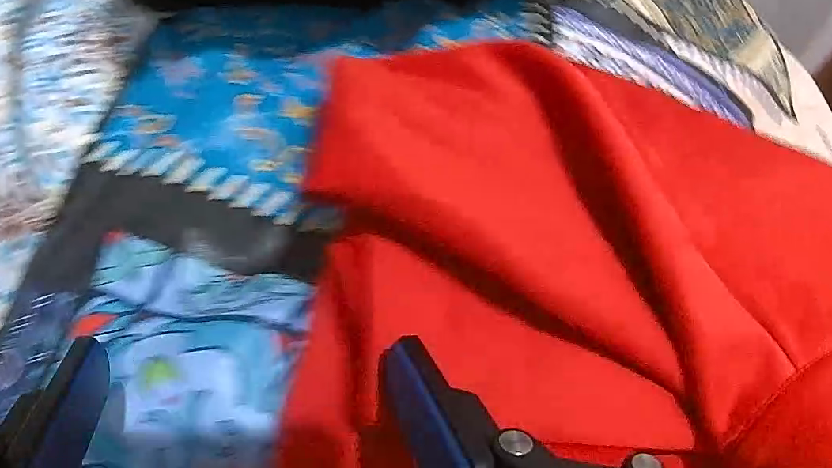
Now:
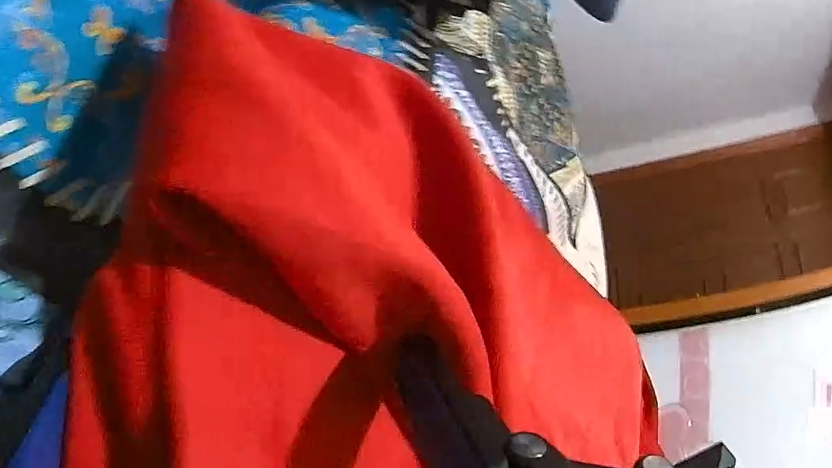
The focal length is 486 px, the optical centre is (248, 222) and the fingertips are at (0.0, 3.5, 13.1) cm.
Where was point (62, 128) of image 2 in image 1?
[292, 180]
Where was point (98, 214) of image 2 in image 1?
[333, 225]
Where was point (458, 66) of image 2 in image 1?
[579, 9]
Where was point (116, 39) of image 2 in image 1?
[307, 113]
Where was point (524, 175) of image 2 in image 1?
[694, 68]
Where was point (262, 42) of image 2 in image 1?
[394, 75]
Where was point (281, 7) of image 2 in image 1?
[416, 37]
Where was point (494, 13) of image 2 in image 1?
out of view
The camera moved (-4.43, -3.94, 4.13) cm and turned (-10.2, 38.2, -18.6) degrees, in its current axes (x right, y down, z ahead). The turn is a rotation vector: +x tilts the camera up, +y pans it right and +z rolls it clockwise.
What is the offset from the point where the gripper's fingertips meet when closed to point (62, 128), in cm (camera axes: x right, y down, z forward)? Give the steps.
In image 1: (292, 180)
Lens distortion: small
Without the rotation = (292, 180) rotated by (10.2, -38.2, 18.6) degrees = (-34, 31)
Parallax in y = 31 - 128 = -97 px
Pixels from centre = 31 - 222 = -191 px
Depth = (focal length * move down - pixels from centre * move ahead) / parallax = (486 * (-3.94) - (-191) * 4.13) / (-97) = (-1914.84 - (-788.83)) / (-97) = -1126.01 / (-97) = 11.6 cm
Right of the camera: about -4.7 cm
Down from the camera: about -2.4 cm
Offset = (right, down, depth) - fingertips = (-4.7, -2.4, 11.6) - (0.0, 3.5, 13.1) = (-4.7, -5.9, -1.5) cm
If I closed now, would that point be between the fingertips? no
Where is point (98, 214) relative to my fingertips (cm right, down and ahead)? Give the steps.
In image 1: (333, 225)
Lens distortion: small
Without the rotation = (333, 225) rotated by (10.2, -38.2, 18.6) degrees = (1, 103)
Parallax in y = 103 - 214 = -111 px
Pixels from centre = 103 - 222 = -119 px
Depth = (focal length * move down - pixels from centre * move ahead) / parallax = (486 * (-3.94) - (-119) * 4.13) / (-111) = (-1914.84 - (-491.47)) / (-111) = -1423.37 / (-111) = 12.8 cm
Right of the camera = (x - centre x) * depth / focal length = (98 - 248) * 12.8 / 486 = -4.0 cm
Down from the camera = (y - centre y) * depth / focal length = (214 - 222) * 12.8 / 486 = -0.2 cm
Offset = (right, down, depth) - fingertips = (-4.0, -0.2, 12.8) - (0.0, 3.5, 13.1) = (-4.0, -3.7, -0.3) cm
If I closed now, would that point be between the fingertips? no
